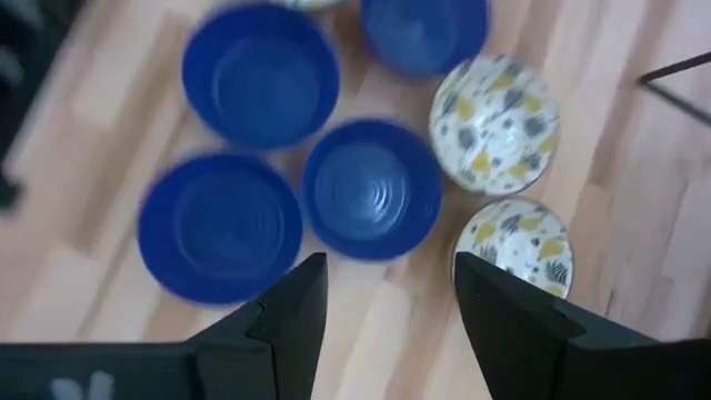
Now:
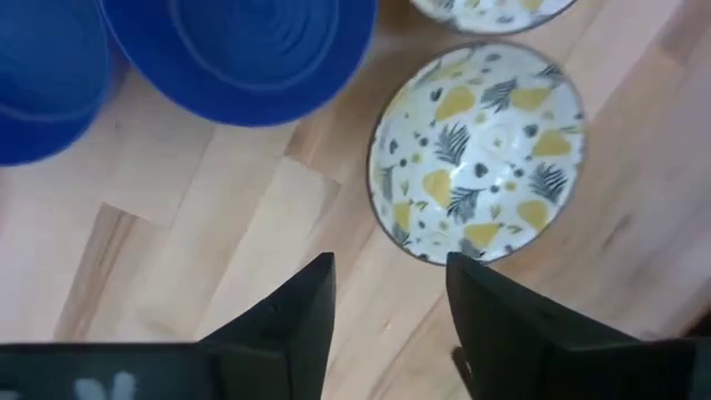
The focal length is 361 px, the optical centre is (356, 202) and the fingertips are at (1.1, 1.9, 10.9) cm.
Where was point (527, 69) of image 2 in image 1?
[526, 209]
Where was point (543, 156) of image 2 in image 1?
[547, 256]
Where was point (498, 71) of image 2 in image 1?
[509, 211]
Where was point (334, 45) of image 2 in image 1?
[410, 208]
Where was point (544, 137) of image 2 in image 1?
[545, 244]
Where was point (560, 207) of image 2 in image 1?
[569, 285]
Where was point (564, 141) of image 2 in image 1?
[558, 245]
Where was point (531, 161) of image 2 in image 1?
[541, 261]
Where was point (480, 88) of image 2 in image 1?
[498, 221]
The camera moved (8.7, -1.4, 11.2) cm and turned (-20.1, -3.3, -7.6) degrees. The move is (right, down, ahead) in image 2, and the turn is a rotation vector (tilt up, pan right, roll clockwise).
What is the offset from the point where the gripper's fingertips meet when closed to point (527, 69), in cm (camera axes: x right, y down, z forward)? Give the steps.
In image 1: (526, 209)
Lens distortion: too large to triangulate
Estimated depth ~ 17.9 cm
Right of the camera ~ 8.6 cm
Down from the camera ~ -6.7 cm
Offset = (right, down, depth) - fingertips = (8.6, -6.7, 17.9) - (1.1, 1.9, 10.9) = (7.5, -8.6, 7.0) cm
Is that point where the fingertips would close? no
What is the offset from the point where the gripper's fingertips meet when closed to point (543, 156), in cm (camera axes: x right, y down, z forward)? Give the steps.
In image 1: (547, 256)
Lens distortion: small, but the shift is too small to rely on once the turn is undone
Estimated depth ~ 20.7 cm
Right of the camera = (x - centre x) * depth / focal length = (543 - 356) * 20.7 / 361 = 10.7 cm
Down from the camera = (y - centre y) * depth / focal length = (156 - 202) * 20.7 / 361 = -2.6 cm
Offset = (right, down, depth) - fingertips = (10.7, -2.6, 20.7) - (1.1, 1.9, 10.9) = (9.6, -4.5, 9.8) cm
Is that point where the fingertips would close? no
